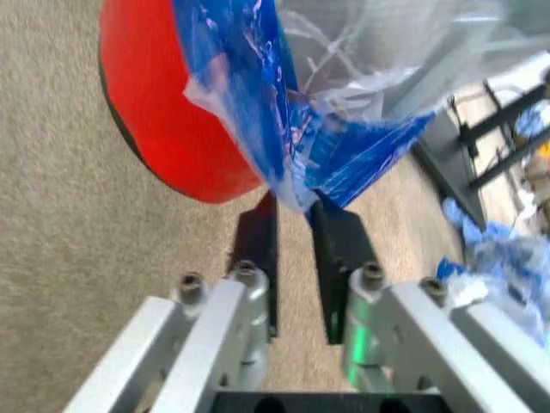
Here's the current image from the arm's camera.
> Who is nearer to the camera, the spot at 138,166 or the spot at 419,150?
the spot at 138,166
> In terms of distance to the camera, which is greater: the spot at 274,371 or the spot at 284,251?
the spot at 284,251
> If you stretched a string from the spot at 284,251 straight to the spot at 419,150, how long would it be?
around 75.4 centimetres
